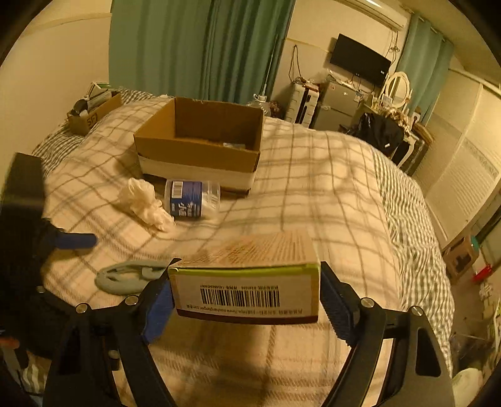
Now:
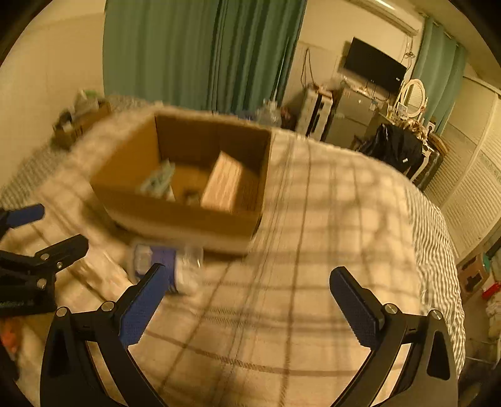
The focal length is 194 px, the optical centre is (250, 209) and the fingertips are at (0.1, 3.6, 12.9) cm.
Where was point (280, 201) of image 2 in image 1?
[271, 161]
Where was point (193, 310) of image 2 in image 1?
[211, 225]
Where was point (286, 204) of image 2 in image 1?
[276, 162]
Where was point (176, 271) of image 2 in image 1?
[202, 197]
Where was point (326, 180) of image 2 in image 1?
[305, 146]
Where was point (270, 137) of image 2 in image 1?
[262, 113]
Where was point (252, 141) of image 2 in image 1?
[249, 117]
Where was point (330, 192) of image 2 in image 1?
[309, 153]
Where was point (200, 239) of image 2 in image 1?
[216, 176]
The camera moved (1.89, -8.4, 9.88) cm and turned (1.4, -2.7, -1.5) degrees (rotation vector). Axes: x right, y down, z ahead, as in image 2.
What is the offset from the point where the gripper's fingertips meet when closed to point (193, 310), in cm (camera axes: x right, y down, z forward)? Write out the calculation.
Same point in image 1: (211, 225)
Lens distortion: too large to triangulate
Depth ≈ 19.2 cm
Right of the camera ≈ -6.4 cm
Down from the camera ≈ 11.4 cm
Offset = (right, down, depth) − fingertips = (-6.4, 11.4, 19.2) − (0.1, 3.6, 12.9) = (-6.5, 7.8, 6.3) cm
Between the fingers? no
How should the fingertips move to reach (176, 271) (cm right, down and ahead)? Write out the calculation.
Same point in image 1: (202, 197)
Lens distortion: too large to triangulate
Depth ≈ 18.9 cm
Right of the camera ≈ -7.9 cm
Down from the camera ≈ 6.6 cm
Offset = (right, down, depth) − fingertips = (-7.9, 6.6, 18.9) − (0.1, 3.6, 12.9) = (-8.0, 3.0, 6.0) cm
Between the fingers? no
